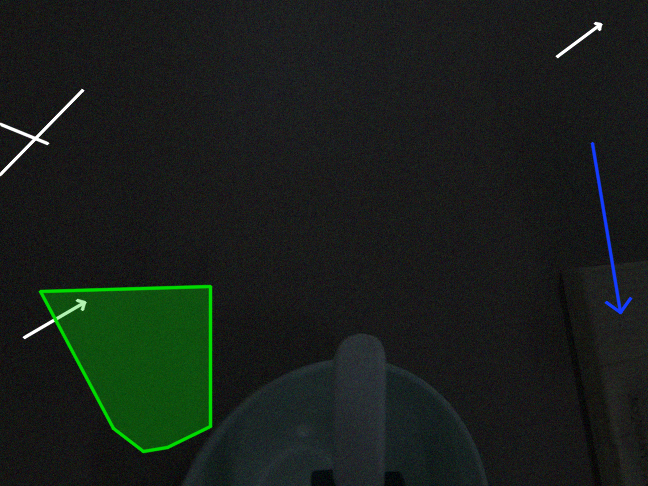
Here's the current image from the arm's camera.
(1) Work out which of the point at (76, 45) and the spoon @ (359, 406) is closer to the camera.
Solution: the spoon @ (359, 406)
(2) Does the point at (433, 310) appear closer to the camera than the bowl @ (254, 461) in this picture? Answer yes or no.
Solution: no
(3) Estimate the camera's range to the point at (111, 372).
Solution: 21cm
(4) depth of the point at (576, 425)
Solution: 30cm
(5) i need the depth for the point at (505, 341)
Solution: 29cm
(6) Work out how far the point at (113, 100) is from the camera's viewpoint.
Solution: 23cm
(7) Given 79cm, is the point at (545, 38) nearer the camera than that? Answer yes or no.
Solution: yes
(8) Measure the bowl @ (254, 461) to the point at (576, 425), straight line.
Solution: 22cm
